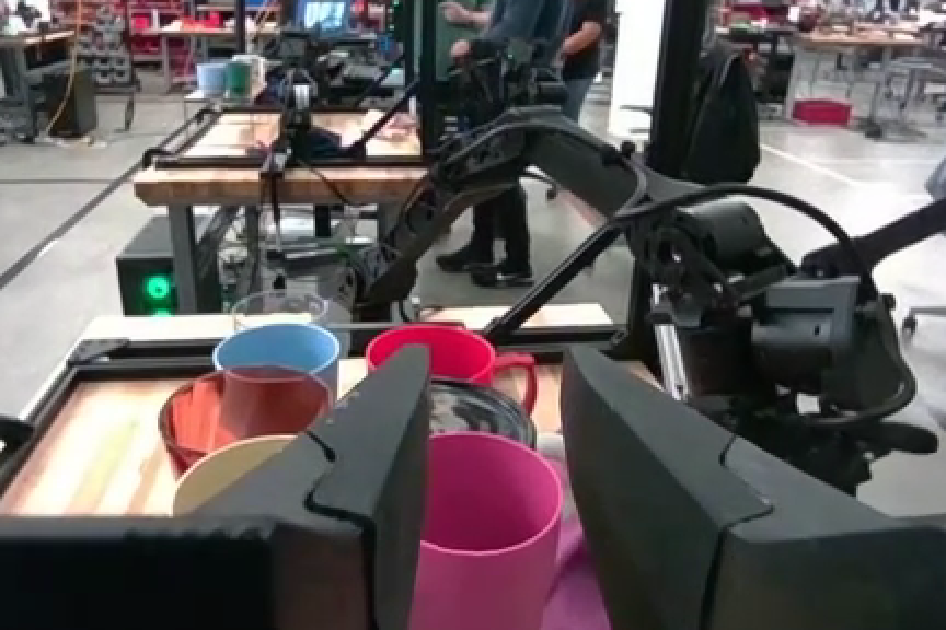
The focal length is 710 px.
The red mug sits 38.1 cm from the gripper's fingertips.
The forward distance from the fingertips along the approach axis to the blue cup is 32.3 cm.
